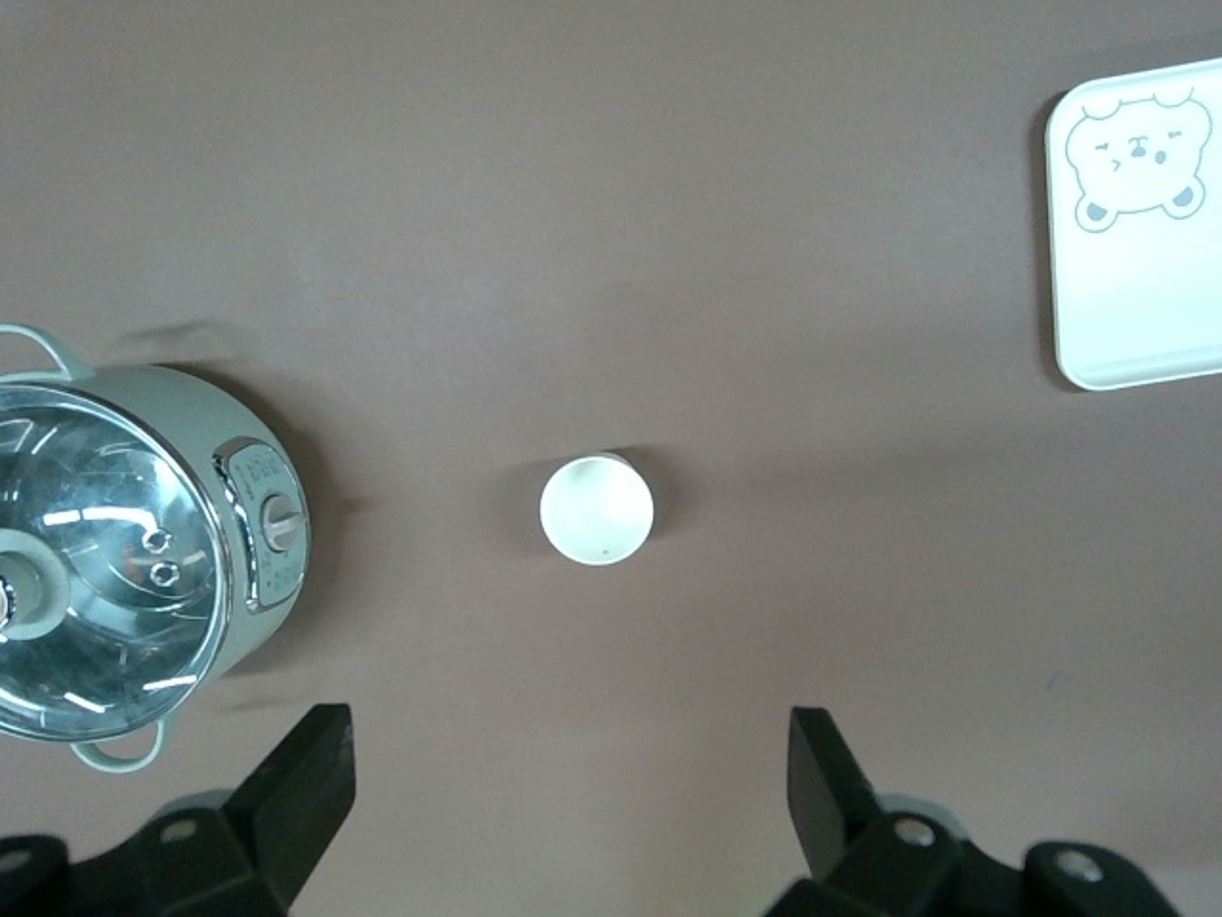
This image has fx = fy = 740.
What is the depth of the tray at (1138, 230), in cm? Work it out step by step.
True size: about 22.4 cm
Edges: (1133, 73), (1133, 386)
Size in pixels = 386 - 73 = 313 px
Distance = focal length * true size / size in pixels = 740 * 22.4 / 313 = 53.0 cm
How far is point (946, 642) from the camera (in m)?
0.605
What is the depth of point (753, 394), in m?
0.575
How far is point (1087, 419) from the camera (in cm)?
57.1
